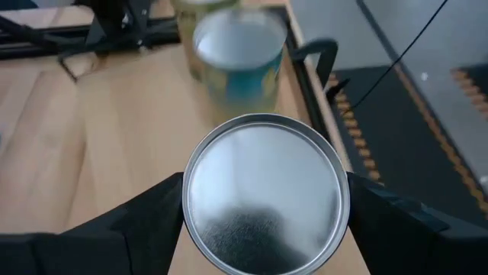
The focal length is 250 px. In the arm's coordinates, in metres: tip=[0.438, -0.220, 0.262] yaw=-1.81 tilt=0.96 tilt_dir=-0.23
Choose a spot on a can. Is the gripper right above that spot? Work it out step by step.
Can: at (267, 202)
Where the gripper would land: (265, 180)
Offset right in the image ≈ 0.000 m
Offset up in the image ≈ -0.011 m
Image right, in the arm's axes = (cos(yaw), sin(yaw)) = (cos(-1.81), sin(-1.81)) = (-0.237, -0.972)
Image up, in the arm's axes = (-sin(yaw), cos(yaw)) = (0.972, -0.237)
Move = offset right × image right + offset up × image up = 0.000 × (-0.237, -0.972) + (-0.011) × (0.972, -0.237) = (-0.011, 0.003) m
Goal = tip + move = (0.438, -0.220) + (-0.011, 0.003) = (0.427, -0.217) m
Distance to move = √((-0.011)² + 0.003²) = 0.011 m
Lined up (within 0.02 m)? 0.011 < 0.02, so yes
